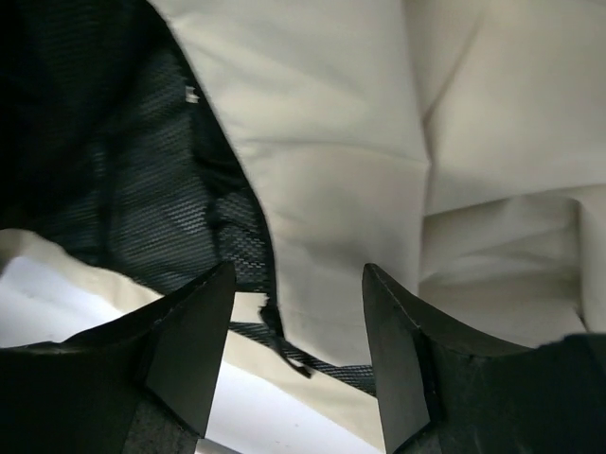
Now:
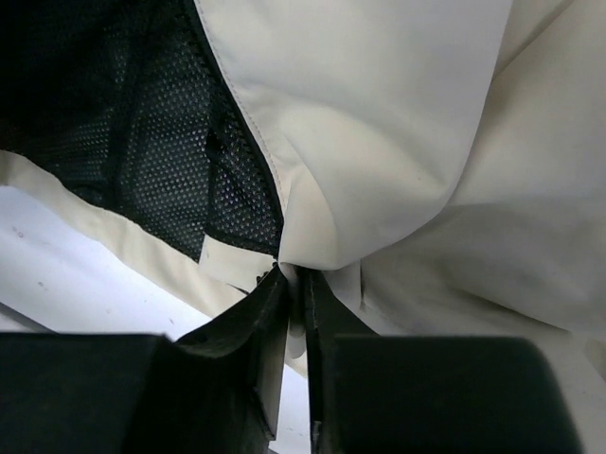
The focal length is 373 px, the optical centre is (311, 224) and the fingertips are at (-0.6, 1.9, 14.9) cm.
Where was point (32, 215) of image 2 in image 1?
[40, 278]
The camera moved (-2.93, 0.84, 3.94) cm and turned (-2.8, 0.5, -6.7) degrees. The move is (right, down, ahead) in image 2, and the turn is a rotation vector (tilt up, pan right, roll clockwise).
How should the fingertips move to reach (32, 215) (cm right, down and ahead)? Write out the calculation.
In image 1: (40, 278)
Lens distortion: small
Without the rotation = (40, 278) rotated by (2.8, -0.5, 6.7) degrees = (33, 228)
Shift in y = 228 - 215 = 13 px
Pixels from centre = 228 - 224 = 4 px
Depth = (focal length × move down - pixels from centre × move ahead) / shift = (373 × 0.84 - 4 × 3.94) / 13 = (313.32 - 15.76) / 13 = 297.56 / 13 = 22.9 cm
Right of the camera ≈ -17.4 cm
Down from the camera ≈ -0.6 cm
Offset = (right, down, depth) - fingertips = (-17.4, -0.6, 22.9) - (-0.6, 1.9, 14.9) = (-16.8, -2.5, 8.0) cm
If I closed now, would that point be between the fingertips? no
